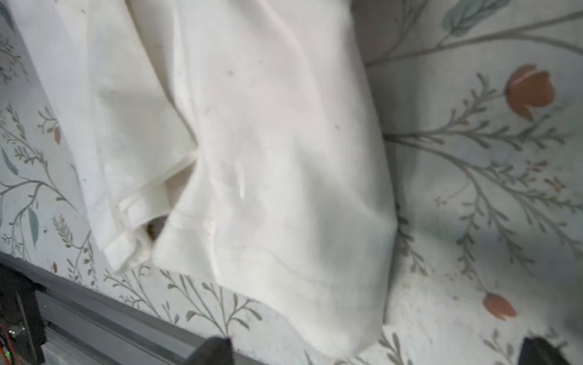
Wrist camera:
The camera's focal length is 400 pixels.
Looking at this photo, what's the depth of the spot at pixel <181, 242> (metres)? About 0.164 metres.
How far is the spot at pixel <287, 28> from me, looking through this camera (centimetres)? About 9.2 centimetres.
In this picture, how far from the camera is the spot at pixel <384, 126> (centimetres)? About 11.5 centimetres.
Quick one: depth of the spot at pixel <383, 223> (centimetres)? About 11.8 centimetres.
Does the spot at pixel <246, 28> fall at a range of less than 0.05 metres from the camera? No.
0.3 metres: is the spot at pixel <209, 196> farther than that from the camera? No.
